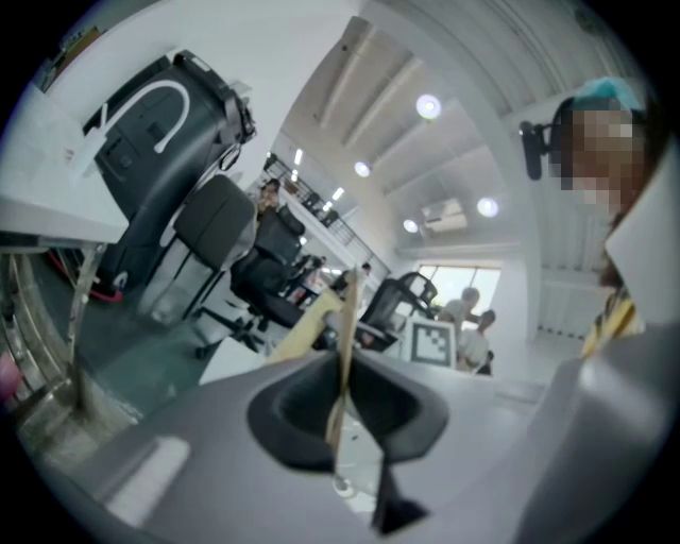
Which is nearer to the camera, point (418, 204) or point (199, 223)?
point (199, 223)

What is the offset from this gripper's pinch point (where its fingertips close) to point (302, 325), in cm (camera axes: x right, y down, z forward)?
(-7.0, 3.3, 13.4)

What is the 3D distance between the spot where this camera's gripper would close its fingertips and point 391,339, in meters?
0.10

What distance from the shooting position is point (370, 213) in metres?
5.90

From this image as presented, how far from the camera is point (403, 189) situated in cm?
526.9

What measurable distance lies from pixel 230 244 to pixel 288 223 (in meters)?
0.64

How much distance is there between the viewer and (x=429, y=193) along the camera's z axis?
190.03 inches

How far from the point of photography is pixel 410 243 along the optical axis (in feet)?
20.24

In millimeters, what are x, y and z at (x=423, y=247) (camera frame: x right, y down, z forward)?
(3090, -926, 5584)

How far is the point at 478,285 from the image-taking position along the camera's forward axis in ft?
12.62

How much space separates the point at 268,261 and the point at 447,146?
5373 millimetres

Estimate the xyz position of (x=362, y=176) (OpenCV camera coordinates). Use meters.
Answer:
(0.830, -3.608, 5.537)

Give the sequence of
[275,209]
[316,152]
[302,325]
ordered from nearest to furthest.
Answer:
[302,325]
[275,209]
[316,152]

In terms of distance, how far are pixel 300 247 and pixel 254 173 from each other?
3.00 metres

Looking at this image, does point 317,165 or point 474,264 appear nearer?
point 474,264

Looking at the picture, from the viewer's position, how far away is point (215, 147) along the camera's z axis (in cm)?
51.5

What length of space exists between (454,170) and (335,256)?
15.696 feet

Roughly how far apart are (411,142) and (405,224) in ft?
9.29

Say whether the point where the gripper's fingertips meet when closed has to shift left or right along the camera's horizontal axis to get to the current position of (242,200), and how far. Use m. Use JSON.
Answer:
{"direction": "left", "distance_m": 0.494}

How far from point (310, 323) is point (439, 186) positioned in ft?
19.70

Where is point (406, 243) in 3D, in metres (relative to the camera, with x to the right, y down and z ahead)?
(2.730, -1.164, 6.356)

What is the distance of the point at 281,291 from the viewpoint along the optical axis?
4.268ft

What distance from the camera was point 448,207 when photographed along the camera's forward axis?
4.08 m

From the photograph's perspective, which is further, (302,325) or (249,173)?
(249,173)

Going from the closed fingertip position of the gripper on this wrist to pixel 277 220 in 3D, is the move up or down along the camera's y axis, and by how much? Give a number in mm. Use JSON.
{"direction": "up", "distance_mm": 456}

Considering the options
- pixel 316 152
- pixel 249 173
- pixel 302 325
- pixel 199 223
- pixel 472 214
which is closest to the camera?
pixel 302 325

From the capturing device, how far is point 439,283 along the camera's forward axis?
502.2 cm
